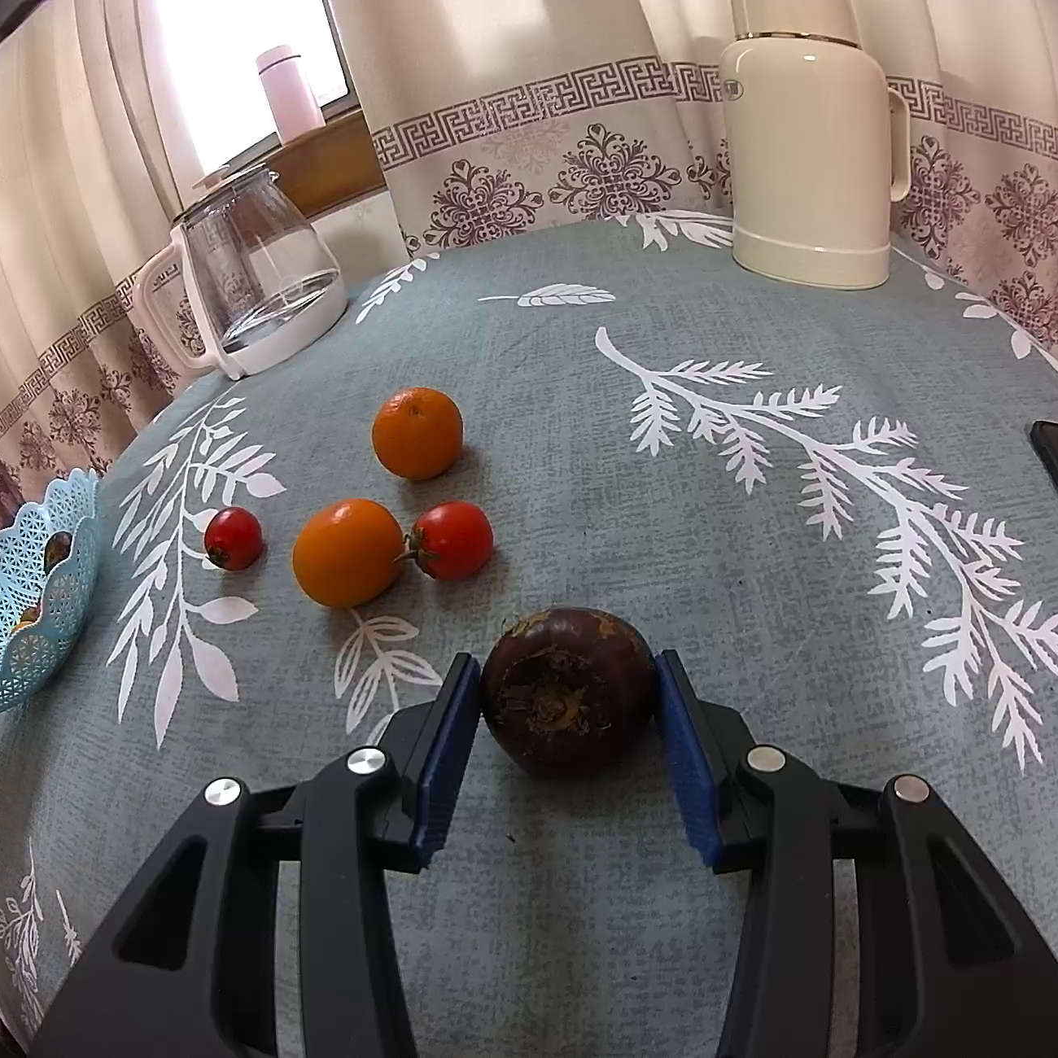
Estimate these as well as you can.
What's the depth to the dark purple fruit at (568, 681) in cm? 10.7 cm
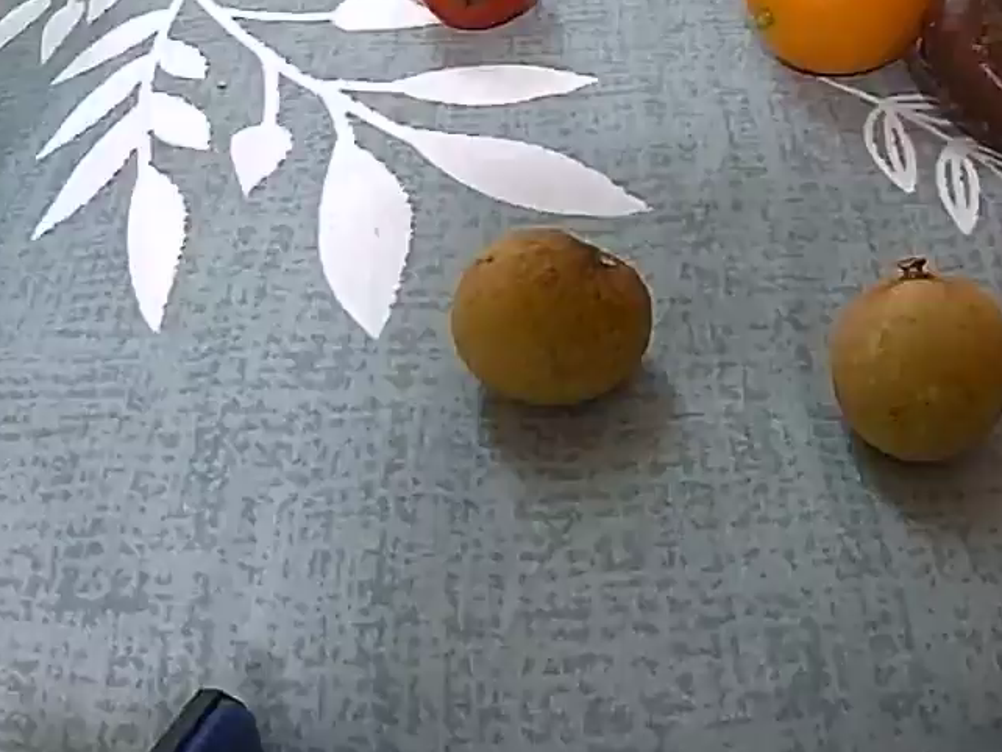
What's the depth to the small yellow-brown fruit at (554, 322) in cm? 12.9 cm
